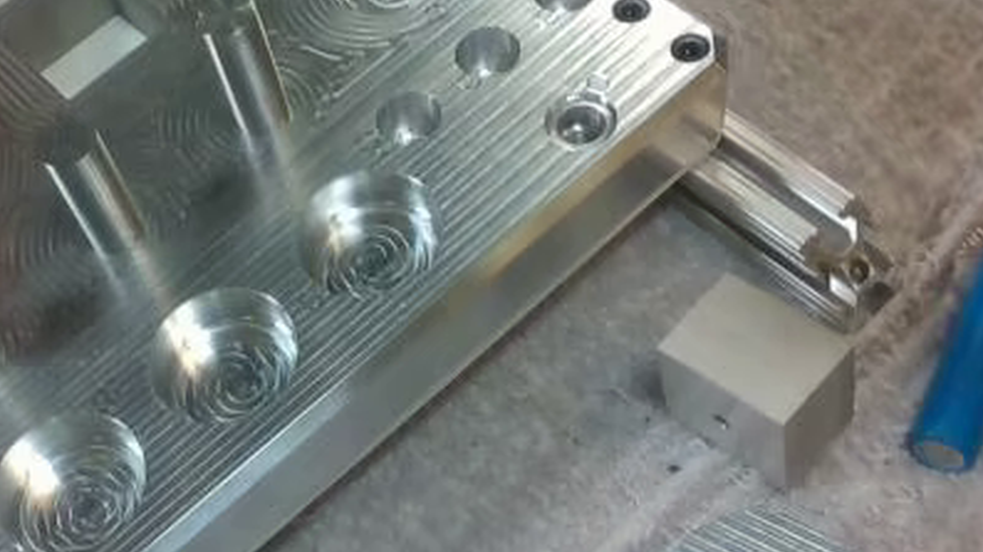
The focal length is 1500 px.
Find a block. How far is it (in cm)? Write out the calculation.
Position in the image: (761, 379)
Opposite edges: (677, 327), (841, 430)
Size in pixels = √((841 − 677)² + (430 − 327)²) = 194 px
Real size ≈ 5.3 cm
Depth = focal length × real size ÷ size in pixels = 1500 × 5.3 ÷ 194 = 41.0 cm
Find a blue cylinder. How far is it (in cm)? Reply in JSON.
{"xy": [947, 436], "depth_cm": 39.3}
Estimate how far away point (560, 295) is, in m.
0.453
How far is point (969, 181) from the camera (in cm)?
44.5
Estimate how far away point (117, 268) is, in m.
0.418
